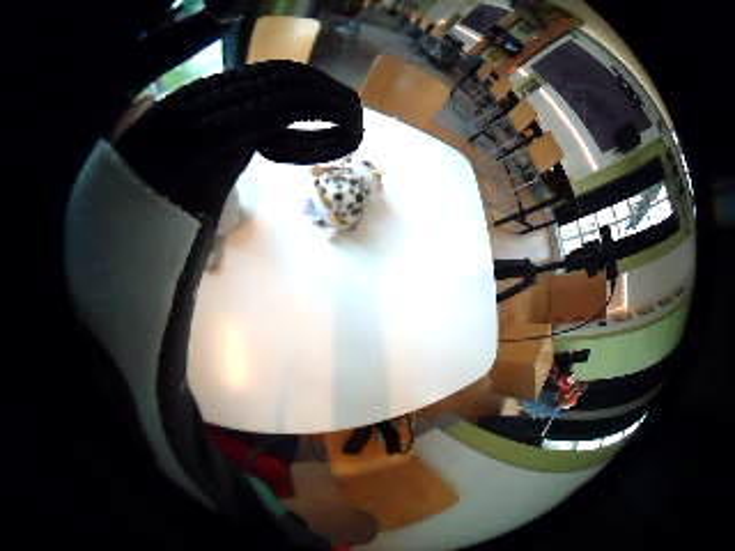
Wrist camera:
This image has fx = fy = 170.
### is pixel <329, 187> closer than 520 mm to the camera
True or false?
true

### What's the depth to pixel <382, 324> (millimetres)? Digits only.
302

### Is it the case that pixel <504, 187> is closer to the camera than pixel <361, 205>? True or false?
false

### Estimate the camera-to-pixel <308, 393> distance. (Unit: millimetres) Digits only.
233

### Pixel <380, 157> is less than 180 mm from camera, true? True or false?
false

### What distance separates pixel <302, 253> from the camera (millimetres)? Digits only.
276

